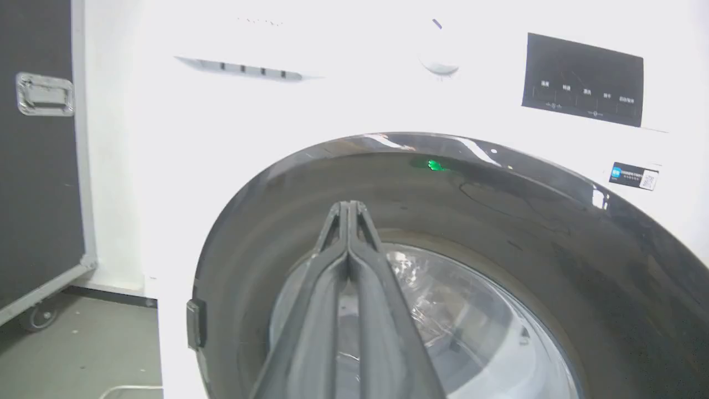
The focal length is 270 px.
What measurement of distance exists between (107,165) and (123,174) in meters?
0.05

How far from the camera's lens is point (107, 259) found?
91.8cm

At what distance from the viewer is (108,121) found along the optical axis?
0.82 m

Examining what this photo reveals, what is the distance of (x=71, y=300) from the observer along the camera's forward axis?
0.92 metres

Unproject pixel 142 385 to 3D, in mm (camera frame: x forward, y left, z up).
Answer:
(681, 556, -509)

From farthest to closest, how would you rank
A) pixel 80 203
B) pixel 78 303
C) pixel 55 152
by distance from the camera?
pixel 78 303
pixel 80 203
pixel 55 152

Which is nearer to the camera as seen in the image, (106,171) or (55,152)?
(55,152)

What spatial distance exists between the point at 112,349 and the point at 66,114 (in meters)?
0.69

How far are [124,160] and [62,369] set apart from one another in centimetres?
61.5

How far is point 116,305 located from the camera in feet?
3.11

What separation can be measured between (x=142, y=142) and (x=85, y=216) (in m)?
0.30

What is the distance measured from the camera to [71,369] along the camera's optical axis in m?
0.68

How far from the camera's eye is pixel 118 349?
0.77 m

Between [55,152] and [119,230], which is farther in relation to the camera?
[119,230]

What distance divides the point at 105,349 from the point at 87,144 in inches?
24.67

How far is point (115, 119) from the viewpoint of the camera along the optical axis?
2.684ft

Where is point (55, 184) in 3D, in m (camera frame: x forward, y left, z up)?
(0.711, 0.829, 0.025)

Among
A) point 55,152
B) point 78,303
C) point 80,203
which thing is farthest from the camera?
point 78,303

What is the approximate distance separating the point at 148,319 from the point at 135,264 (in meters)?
0.20

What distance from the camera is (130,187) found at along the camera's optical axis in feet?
2.87

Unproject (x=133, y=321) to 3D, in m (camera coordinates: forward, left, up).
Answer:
(0.893, 0.751, -0.437)

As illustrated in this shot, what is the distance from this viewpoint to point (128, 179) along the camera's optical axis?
867 mm
